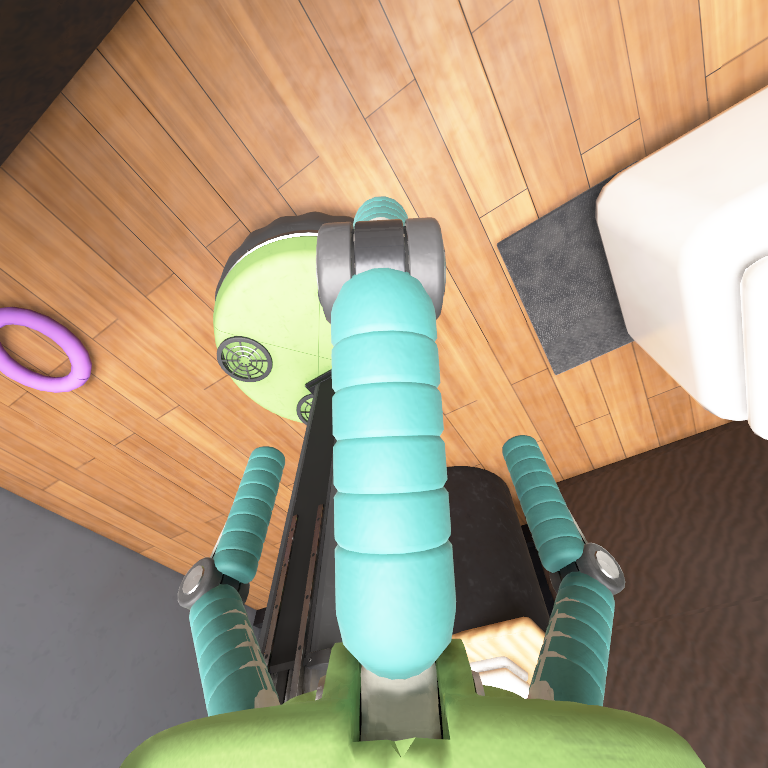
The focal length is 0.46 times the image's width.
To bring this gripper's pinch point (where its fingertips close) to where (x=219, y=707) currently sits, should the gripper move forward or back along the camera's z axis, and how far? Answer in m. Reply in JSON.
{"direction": "back", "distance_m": 0.054}

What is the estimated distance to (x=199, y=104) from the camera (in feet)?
2.678

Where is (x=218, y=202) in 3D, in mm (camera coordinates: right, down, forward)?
(-415, -455, 937)

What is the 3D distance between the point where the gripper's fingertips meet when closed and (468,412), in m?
1.291

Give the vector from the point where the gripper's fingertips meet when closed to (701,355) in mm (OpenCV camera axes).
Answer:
(630, -60, 610)

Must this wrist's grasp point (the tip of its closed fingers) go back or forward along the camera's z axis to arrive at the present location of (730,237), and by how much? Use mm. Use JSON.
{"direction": "forward", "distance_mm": 446}

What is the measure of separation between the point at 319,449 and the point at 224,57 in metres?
0.829

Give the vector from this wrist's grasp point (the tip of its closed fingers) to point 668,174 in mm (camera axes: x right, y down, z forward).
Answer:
(557, -415, 601)

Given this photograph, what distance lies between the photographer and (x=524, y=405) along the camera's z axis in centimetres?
136.2

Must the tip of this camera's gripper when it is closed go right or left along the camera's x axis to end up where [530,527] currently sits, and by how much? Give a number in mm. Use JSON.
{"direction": "right", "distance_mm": 46}

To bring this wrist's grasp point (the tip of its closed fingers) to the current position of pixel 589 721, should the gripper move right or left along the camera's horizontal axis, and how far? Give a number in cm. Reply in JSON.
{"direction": "right", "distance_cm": 1.8}

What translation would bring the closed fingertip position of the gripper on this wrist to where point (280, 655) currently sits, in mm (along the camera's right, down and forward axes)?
(-136, 348, 350)

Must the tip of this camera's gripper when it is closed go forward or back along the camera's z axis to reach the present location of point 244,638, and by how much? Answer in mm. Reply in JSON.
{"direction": "back", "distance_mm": 40}

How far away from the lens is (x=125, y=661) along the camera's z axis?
1736mm

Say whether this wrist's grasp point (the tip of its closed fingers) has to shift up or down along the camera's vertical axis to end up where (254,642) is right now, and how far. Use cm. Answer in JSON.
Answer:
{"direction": "down", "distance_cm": 6.2}

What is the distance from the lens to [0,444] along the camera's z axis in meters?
1.467

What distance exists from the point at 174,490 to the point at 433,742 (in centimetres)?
192.3

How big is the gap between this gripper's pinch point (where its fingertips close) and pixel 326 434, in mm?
667

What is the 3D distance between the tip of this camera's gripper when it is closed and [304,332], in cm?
79.5

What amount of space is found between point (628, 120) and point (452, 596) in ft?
3.758
